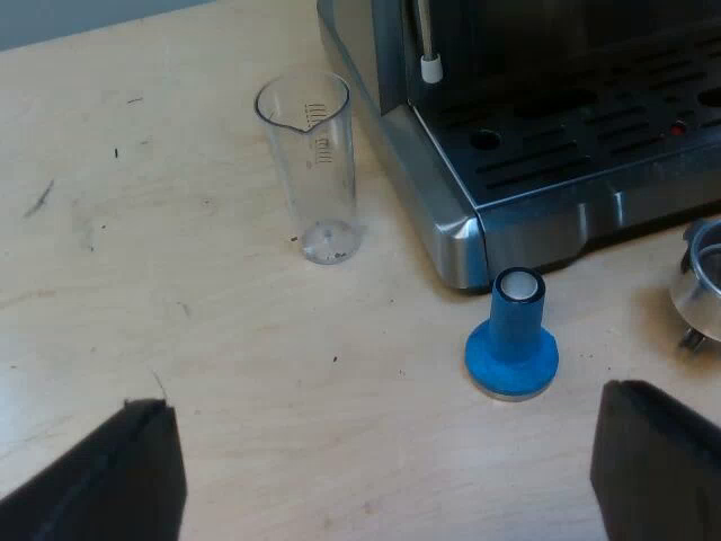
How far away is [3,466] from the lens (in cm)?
37.2

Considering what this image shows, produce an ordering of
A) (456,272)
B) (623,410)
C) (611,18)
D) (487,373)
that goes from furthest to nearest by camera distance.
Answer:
(611,18) > (456,272) > (487,373) > (623,410)

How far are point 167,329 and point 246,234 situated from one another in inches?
3.46

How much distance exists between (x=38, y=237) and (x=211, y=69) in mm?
219

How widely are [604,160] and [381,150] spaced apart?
0.493ft

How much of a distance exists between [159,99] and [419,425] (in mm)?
378

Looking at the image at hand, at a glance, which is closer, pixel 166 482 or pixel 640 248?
pixel 166 482

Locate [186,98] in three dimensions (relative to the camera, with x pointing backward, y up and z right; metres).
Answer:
(-0.580, 0.160, -0.155)

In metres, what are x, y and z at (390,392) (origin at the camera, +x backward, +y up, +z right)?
(-0.380, -0.059, 0.011)

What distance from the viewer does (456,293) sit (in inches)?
16.59

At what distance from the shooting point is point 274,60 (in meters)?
0.61

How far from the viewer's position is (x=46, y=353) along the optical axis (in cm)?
41.9

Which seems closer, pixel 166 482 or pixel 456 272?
pixel 166 482

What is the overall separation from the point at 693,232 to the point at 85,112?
0.48m

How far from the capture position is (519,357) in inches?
14.08

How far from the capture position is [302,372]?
0.39 m

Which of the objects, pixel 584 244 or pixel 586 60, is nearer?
pixel 584 244

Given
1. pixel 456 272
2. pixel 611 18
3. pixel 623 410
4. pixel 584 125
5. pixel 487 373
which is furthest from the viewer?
pixel 611 18

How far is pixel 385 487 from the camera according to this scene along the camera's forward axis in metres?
0.34

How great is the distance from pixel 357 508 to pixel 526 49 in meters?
0.31

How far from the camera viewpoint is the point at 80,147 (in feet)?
1.80

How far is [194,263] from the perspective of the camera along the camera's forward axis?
17.99 inches

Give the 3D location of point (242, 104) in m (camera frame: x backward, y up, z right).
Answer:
(-0.568, 0.152, -0.105)
